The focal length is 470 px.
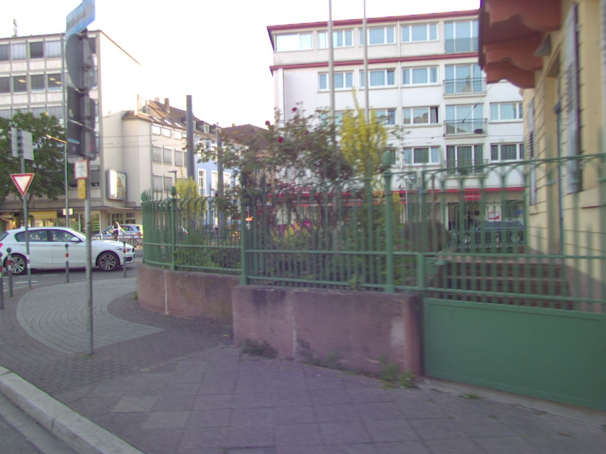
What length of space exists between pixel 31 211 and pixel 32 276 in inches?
1307

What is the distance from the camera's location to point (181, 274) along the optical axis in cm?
649

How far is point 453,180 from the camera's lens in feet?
12.9

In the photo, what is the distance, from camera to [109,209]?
44.5 m

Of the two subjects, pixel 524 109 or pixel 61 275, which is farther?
pixel 61 275

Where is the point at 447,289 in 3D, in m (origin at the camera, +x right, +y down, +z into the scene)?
(1.15, 0.49, 3.88)

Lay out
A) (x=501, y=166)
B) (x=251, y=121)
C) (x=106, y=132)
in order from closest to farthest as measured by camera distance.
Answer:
(x=501, y=166) → (x=251, y=121) → (x=106, y=132)

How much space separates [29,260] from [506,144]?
14.2 meters

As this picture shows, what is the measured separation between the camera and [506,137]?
11.9ft

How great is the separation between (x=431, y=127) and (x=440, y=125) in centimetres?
66

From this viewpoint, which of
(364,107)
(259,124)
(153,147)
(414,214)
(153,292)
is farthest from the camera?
(153,147)

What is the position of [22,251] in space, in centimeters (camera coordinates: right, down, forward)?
(-853, 72, 1365)

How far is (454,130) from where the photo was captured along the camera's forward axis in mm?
34858

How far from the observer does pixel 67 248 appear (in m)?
14.0

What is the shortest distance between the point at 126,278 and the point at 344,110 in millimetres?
9657

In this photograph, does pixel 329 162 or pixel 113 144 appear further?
pixel 113 144

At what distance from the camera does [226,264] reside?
751 cm

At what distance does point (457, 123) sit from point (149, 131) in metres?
31.0

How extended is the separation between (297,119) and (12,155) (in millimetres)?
40243

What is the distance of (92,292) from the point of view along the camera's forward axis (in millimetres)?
9564

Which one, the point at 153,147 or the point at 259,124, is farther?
the point at 153,147

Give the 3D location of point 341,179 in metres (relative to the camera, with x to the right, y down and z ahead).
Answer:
(0.42, -0.51, 5.27)

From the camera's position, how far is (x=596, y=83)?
527 cm
